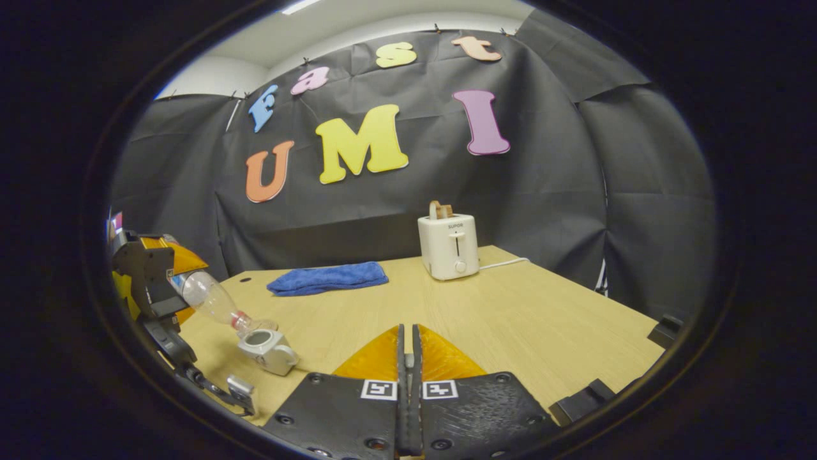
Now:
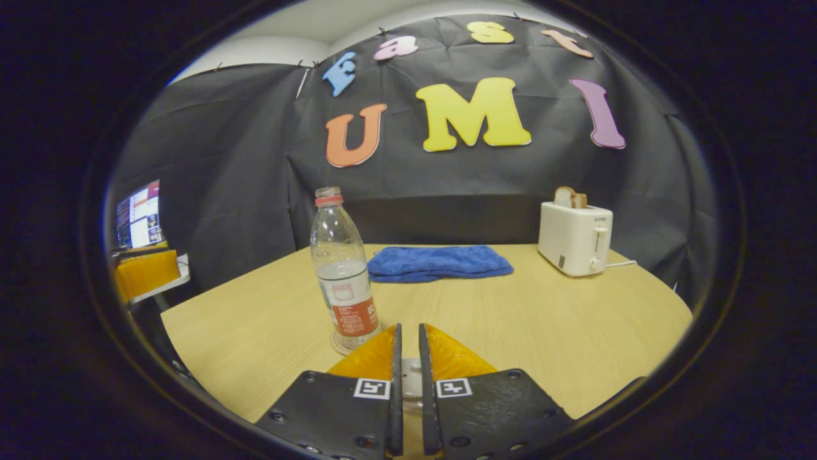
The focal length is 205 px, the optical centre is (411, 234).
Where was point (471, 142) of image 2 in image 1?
[357, 171]
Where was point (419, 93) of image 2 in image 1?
[318, 129]
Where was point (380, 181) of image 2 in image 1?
[287, 212]
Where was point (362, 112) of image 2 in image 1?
[275, 149]
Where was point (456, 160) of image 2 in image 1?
[346, 189]
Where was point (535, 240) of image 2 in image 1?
[420, 252]
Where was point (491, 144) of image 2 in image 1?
[374, 171]
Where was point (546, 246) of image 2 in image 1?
[424, 256]
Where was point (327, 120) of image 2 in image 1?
[248, 157]
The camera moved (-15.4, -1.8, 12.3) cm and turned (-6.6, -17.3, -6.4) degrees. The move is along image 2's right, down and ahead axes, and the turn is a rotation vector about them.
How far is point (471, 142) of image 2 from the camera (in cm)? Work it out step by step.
In image 1: (357, 171)
Lens distortion: too large to triangulate
Estimated depth ≈ 61.4 cm
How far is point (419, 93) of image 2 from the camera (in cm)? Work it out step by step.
In image 1: (318, 129)
Lens distortion: too large to triangulate
Estimated depth ≈ 64.3 cm
